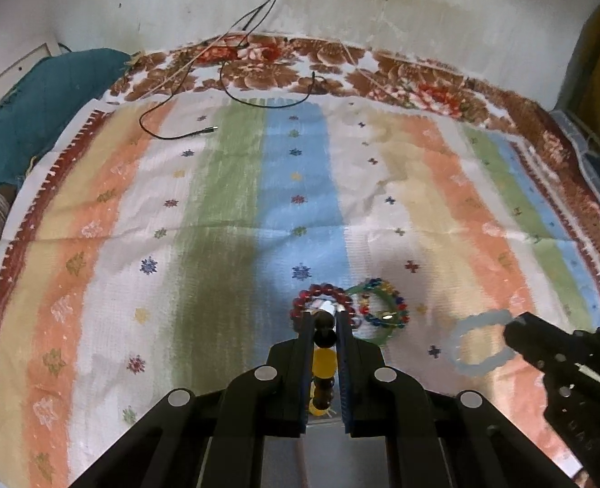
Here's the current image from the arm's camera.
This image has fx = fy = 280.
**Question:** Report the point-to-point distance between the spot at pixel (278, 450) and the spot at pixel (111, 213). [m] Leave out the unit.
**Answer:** 0.384

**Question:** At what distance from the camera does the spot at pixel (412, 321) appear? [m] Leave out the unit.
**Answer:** 0.298

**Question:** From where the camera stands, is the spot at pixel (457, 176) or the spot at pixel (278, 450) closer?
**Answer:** spot at pixel (278, 450)

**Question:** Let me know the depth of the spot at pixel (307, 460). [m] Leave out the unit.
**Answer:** 0.198

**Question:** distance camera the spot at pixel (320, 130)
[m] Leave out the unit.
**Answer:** 0.513

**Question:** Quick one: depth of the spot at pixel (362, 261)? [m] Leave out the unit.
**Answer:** 0.343

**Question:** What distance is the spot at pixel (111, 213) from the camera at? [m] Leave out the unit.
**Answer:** 0.352

